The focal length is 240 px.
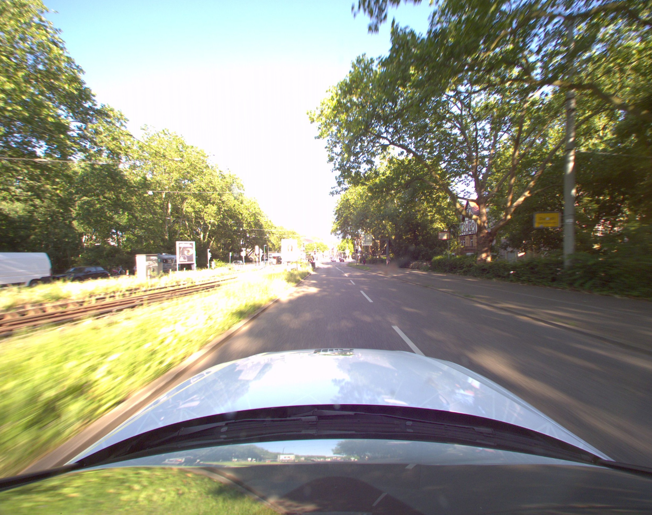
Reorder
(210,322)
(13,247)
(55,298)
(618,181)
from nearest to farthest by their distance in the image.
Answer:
(210,322)
(55,298)
(618,181)
(13,247)

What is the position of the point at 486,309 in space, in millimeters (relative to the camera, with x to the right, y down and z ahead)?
(4658, 1579, 7296)

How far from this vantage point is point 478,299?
8.64 meters

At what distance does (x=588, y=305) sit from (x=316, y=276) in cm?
1632

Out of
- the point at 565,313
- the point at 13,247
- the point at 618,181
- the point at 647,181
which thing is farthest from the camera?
the point at 13,247

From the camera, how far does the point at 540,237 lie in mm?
24996

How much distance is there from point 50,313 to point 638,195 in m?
29.0

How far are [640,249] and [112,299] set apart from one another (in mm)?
20632

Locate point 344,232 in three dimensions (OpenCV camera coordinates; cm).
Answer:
(402, -653, 6759)

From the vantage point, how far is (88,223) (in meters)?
32.1

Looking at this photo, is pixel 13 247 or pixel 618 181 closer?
pixel 618 181

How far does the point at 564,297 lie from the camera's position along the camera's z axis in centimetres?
825

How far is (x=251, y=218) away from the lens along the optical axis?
50.3 m

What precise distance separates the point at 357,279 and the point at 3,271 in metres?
21.1

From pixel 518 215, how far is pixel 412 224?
430 inches

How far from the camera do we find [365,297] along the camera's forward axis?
31.0ft

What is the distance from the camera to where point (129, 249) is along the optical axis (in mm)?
34349

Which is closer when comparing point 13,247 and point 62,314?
point 62,314

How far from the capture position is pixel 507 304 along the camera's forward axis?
752 cm

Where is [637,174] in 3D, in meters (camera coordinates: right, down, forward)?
(20.28, -5.30, 16.10)

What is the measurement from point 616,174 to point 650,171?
2.25 meters

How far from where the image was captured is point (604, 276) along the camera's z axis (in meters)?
8.47

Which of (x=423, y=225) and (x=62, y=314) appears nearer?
(x=62, y=314)
